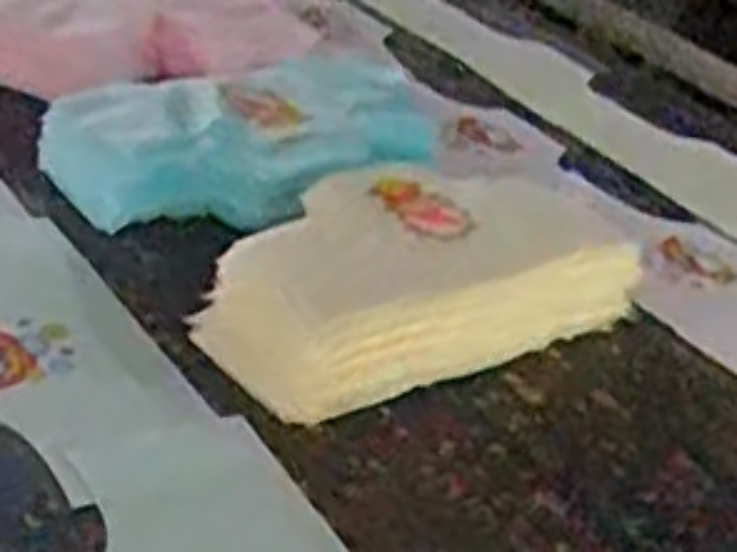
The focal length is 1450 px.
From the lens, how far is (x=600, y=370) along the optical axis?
1022 mm

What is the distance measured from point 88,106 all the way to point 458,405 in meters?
0.38

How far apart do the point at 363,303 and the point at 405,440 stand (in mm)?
97

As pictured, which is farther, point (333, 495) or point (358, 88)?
point (358, 88)

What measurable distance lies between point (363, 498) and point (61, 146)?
1.263ft

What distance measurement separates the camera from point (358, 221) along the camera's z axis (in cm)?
100.0

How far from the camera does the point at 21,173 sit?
3.586 ft

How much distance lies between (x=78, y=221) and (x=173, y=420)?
23.1 cm

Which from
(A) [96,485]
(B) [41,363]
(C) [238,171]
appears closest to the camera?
(A) [96,485]

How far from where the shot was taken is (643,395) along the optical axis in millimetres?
1006

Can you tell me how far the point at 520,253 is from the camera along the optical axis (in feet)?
3.35

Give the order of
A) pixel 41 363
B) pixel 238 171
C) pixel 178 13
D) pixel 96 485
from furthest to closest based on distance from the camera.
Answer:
1. pixel 178 13
2. pixel 238 171
3. pixel 41 363
4. pixel 96 485

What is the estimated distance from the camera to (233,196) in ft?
3.57

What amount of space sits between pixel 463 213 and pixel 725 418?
229 millimetres

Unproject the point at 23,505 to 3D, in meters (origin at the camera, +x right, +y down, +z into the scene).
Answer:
(-0.196, 0.131, 0.813)

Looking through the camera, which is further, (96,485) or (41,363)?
(41,363)

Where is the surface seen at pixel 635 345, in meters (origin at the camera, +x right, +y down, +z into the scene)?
(0.191, 0.050, 1.059)

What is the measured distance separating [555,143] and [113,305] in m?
0.59

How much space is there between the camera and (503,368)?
988mm

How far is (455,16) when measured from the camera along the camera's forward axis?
1661 millimetres

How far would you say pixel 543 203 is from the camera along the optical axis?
107.0cm

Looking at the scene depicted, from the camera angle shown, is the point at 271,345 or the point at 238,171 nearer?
the point at 271,345

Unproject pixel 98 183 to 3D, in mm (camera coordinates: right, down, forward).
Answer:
(-198, -68, 1058)
